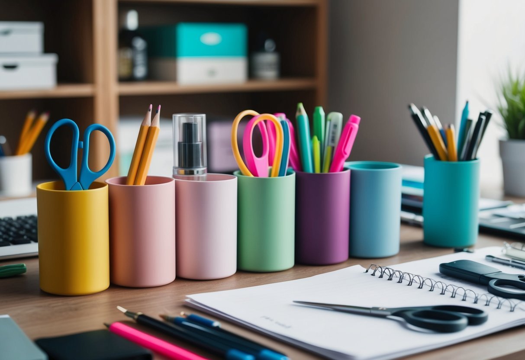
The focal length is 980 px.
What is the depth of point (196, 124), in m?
1.00
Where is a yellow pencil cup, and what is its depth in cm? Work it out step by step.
Pixel: (73, 239)
Edge pixels: (61, 182), (76, 294)
Apparent size = sqrt((76 - 61)^2 + (294 - 182)^2) = 113 px
Real size ≈ 10.8 cm
Distance = focal length * real size / apparent size = 980 * 10.8 / 113 = 93.7 cm
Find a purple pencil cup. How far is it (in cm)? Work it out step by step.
Pixel: (322, 217)
Edge pixels: (320, 264), (324, 174)
Apparent size = sqrt((324 - 320)^2 + (264 - 174)^2) = 90 px
Real size ≈ 9.6 cm
Distance = focal length * real size / apparent size = 980 * 9.6 / 90 = 104.5 cm
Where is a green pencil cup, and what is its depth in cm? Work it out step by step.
Pixel: (266, 222)
Edge pixels: (265, 271), (267, 177)
Apparent size = sqrt((267 - 265)^2 + (271 - 177)^2) = 94 px
Real size ≈ 9.7 cm
Distance = focal length * real size / apparent size = 980 * 9.7 / 94 = 101.1 cm
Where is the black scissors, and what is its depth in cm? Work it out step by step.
Pixel: (418, 315)
Edge pixels: (295, 301), (485, 320)
Apparent size = sqrt((485 - 295)^2 + (320 - 301)^2) = 191 px
Real size ≈ 16.8 cm
Distance = focal length * real size / apparent size = 980 * 16.8 / 191 = 86.2 cm
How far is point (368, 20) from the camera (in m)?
2.04
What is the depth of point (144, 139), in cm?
95.6
